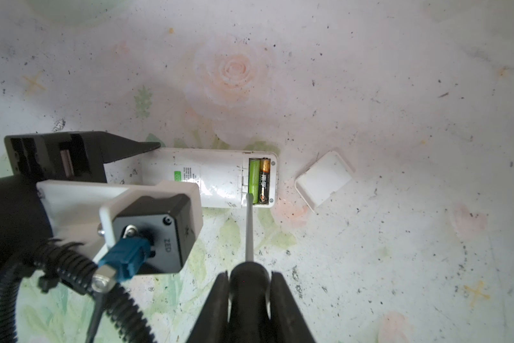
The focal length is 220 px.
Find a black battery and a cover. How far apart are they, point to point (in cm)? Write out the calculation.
Black battery: at (264, 180), depth ≈ 21.4 cm
Cover: at (323, 179), depth ≈ 22.3 cm
Offset across the image ≈ 6.2 cm
Depth offset = 22.3 − 21.4 = 0.9 cm
Distance = √(offset across the image² + depth offset²) = √(6.2² + 0.9²) = 6.3 cm
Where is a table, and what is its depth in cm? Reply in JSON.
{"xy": [414, 91], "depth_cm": 22.5}
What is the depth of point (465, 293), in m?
0.214
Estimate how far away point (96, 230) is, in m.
0.117
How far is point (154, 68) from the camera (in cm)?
24.7
